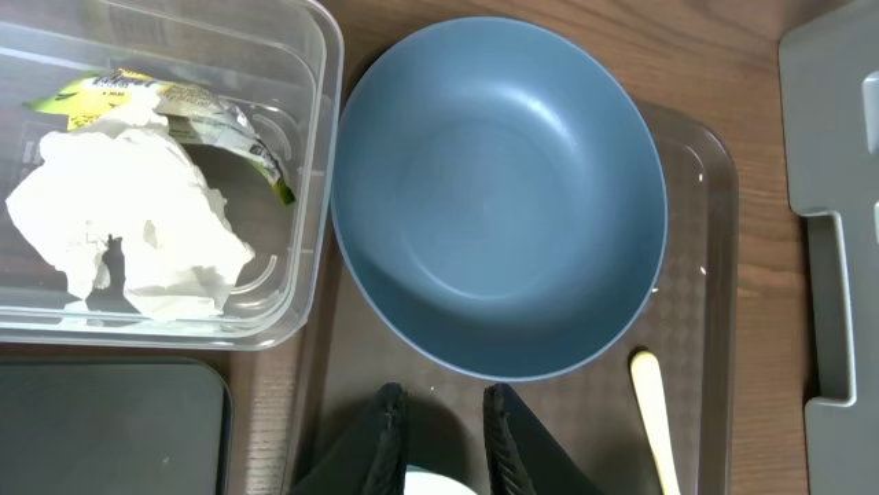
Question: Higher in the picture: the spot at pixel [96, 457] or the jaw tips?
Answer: the jaw tips

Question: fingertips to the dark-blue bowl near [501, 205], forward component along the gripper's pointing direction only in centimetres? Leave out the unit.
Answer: 20.5

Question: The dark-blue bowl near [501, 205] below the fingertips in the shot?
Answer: no

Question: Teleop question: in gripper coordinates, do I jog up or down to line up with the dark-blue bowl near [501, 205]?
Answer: down

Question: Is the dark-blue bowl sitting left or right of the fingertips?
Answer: right

